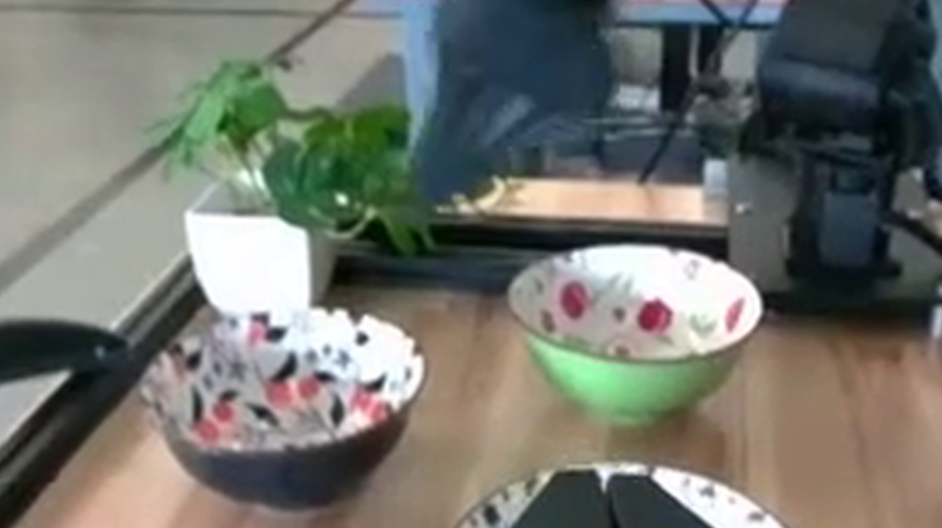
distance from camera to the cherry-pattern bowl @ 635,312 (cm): 58.9
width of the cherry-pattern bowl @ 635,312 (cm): 10.8
